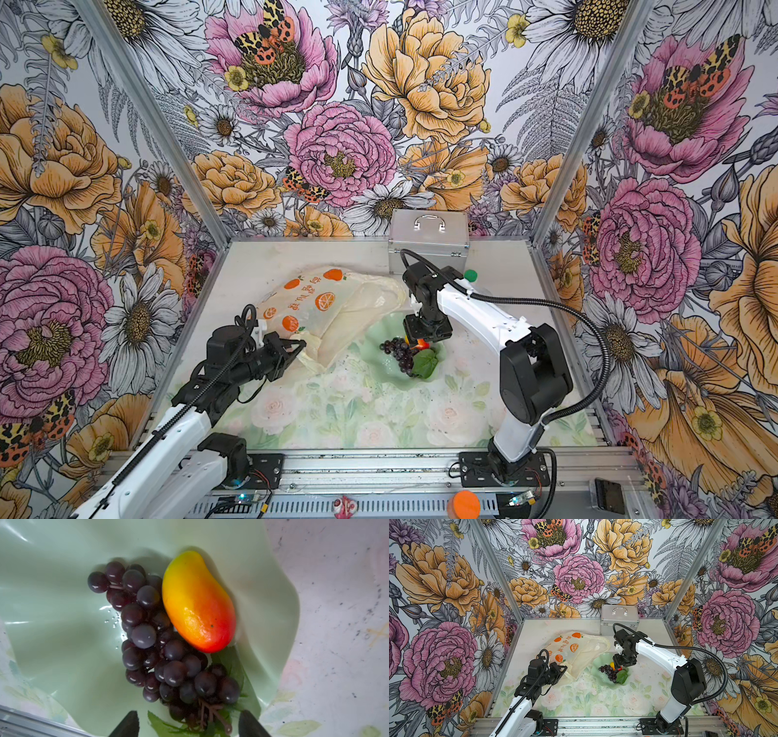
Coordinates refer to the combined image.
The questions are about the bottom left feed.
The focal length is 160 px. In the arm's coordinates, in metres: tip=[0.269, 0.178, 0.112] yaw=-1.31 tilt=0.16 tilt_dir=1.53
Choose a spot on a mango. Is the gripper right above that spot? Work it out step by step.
Mango: at (198, 603)
Going straight down, the gripper lands at: (194, 667)
Offset right in the picture ≈ 0.001 m
Offset up in the picture ≈ 0.049 m
Picture right, in the arm's axes = (cos(yaw), sin(yaw)) = (cos(-1.31), sin(-1.31)) = (0.258, -0.966)
Picture up, in the arm's axes = (-sin(yaw), cos(yaw)) = (0.966, 0.258)
Move = offset right × picture right + offset up × picture up = 0.001 × (0.258, -0.966) + 0.049 × (0.966, 0.258) = (0.048, 0.012) m
Goal = tip + move = (0.269, 0.178) + (0.048, 0.012) = (0.317, 0.190) m
Length of the move = √(0.048² + 0.012²) = 0.049 m
Lined up (within 0.02 m)? 0.049 ≥ 0.02, so no
